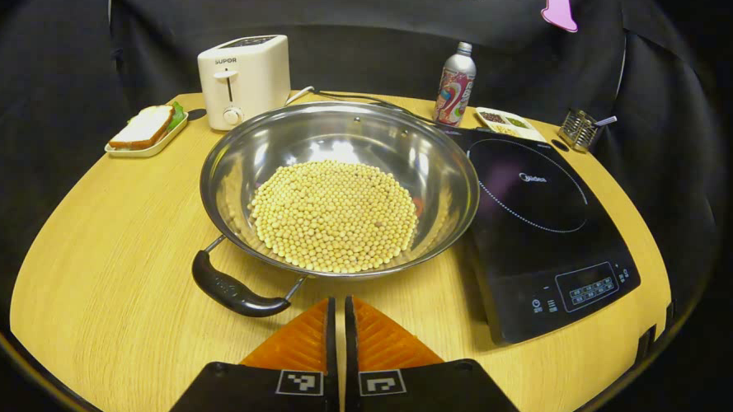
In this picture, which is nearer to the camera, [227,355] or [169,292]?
[227,355]

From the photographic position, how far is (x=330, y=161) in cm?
32.5

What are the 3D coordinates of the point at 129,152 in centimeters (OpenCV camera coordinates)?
(-39.0, -9.4, 29.4)

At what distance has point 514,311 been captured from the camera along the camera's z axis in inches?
6.57

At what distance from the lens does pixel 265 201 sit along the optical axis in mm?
266

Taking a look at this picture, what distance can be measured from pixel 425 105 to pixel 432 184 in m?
0.368

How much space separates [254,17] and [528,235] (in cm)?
77.1

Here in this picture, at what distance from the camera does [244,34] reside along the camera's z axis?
0.495 m

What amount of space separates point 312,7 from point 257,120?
506 mm

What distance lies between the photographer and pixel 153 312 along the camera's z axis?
0.532 ft

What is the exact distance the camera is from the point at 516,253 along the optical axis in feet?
0.695

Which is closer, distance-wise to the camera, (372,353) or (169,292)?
(372,353)

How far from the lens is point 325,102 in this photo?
0.975 feet

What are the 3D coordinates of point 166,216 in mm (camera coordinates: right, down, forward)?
(-234, 18, 246)

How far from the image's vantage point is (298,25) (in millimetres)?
510

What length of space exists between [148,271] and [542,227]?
0.415m

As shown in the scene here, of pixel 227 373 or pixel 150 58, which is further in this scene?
pixel 150 58
